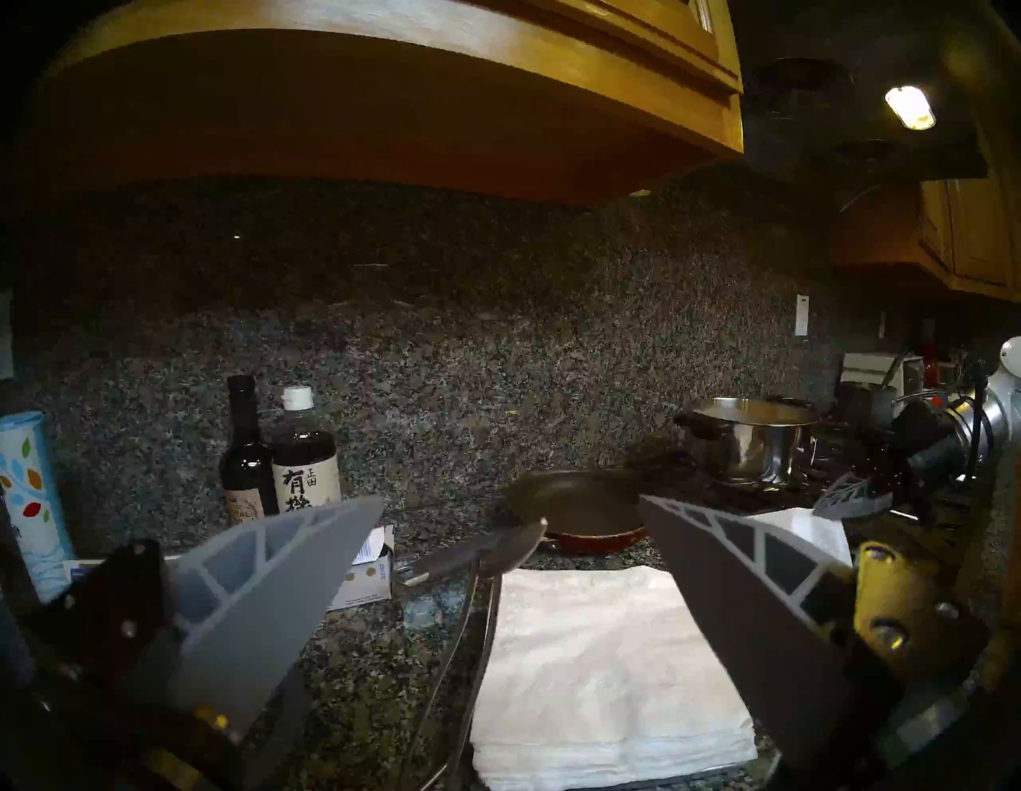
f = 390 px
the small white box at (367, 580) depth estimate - 36 cm
